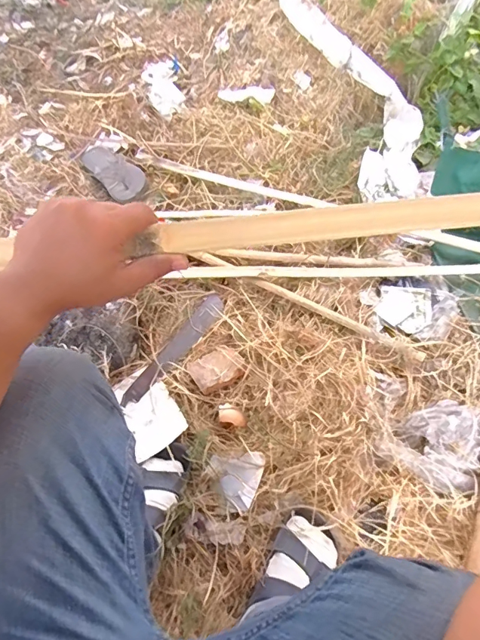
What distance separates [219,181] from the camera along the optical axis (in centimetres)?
112.4

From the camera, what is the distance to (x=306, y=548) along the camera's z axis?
0.636 m

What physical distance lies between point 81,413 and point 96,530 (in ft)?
0.345

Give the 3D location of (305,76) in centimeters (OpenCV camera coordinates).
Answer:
(18.9, -70.4, 124.6)

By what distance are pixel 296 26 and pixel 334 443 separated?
4.075ft

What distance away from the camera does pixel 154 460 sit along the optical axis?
74.1cm

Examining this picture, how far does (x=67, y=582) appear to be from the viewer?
0.361 m

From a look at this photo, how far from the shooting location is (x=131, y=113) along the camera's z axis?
4.124ft

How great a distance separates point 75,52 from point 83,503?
1608 millimetres

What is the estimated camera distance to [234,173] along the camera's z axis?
1144 mm

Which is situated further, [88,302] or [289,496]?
[289,496]

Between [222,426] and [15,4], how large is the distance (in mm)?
2030

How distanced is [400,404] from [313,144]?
28.61 inches

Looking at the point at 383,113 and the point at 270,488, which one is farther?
the point at 383,113

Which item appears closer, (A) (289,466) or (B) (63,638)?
(B) (63,638)

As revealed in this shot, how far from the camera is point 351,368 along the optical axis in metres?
0.800

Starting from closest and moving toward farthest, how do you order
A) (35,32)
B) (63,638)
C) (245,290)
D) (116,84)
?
(63,638)
(245,290)
(116,84)
(35,32)

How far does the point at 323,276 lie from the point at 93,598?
0.713 meters

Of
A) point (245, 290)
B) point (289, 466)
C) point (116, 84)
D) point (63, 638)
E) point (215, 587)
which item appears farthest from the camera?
point (116, 84)

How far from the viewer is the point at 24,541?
360 millimetres

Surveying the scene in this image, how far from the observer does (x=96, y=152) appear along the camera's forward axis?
3.952ft

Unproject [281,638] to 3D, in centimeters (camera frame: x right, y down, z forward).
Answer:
(3.3, 25.8, 34.9)

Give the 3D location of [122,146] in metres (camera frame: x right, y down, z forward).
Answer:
(-0.327, -0.484, 1.199)
